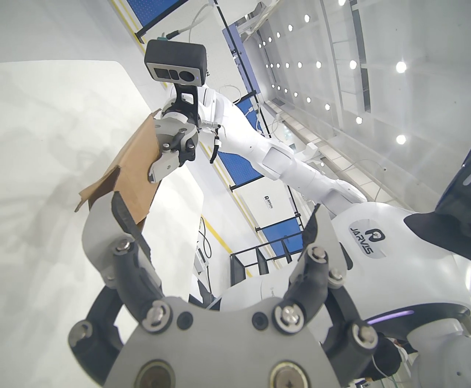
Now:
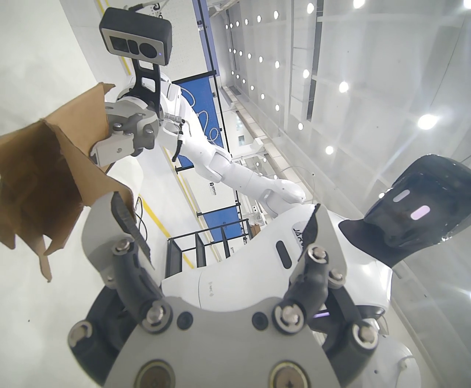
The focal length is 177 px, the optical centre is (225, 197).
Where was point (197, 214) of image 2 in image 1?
[256, 229]
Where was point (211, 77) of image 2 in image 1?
[252, 97]
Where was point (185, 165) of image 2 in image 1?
[238, 183]
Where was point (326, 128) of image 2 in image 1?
[391, 115]
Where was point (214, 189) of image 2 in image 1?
[270, 202]
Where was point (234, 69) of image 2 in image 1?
[274, 82]
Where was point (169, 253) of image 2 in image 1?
[233, 269]
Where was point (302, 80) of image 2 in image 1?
[350, 72]
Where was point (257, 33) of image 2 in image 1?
[291, 42]
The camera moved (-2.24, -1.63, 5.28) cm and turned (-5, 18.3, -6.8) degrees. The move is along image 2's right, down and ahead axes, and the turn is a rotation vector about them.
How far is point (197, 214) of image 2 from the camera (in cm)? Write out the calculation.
In image 1: (256, 229)
Lens distortion: small
Corrected for the turn = (256, 229) rotated by (5, -18.3, 6.8) degrees = (196, 213)
Shift in x = 196 - 197 = -1 px, too small to triangulate
Depth by eye ~ 401.3 cm
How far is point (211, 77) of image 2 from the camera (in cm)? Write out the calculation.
In image 1: (252, 97)
Lens distortion: small
Corrected for the turn = (252, 97) rotated by (5, -18.3, 6.8) degrees = (208, 77)
Shift in x = 208 - 211 = -3 px, too small to triangulate
Depth by eye ~ 260.2 cm
